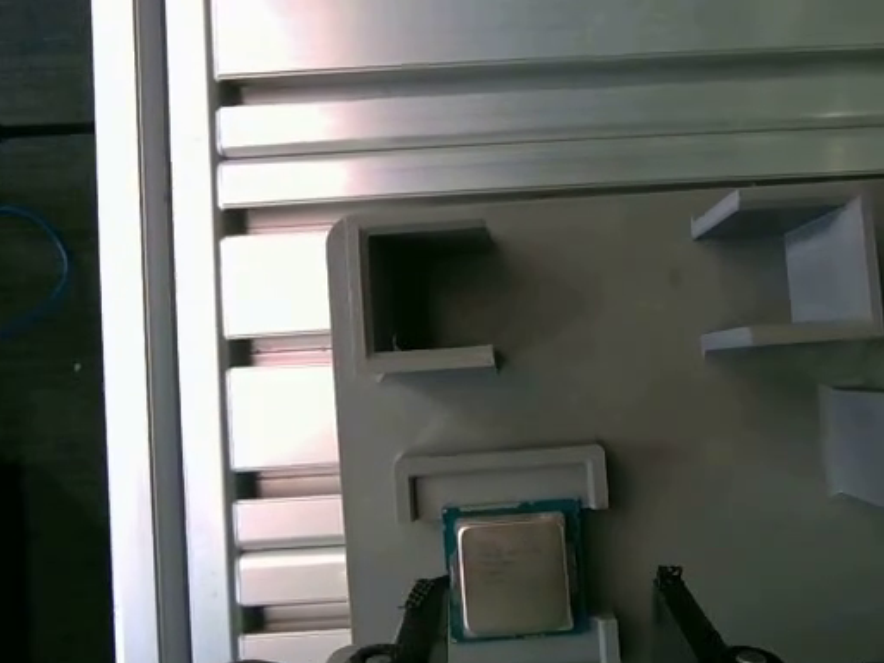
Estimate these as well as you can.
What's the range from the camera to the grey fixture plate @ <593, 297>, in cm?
20.0 centimeters

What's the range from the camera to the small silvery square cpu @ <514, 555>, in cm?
18.3 centimeters

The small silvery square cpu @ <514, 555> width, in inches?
1.4 inches

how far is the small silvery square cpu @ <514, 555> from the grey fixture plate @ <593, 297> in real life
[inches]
3.0 inches

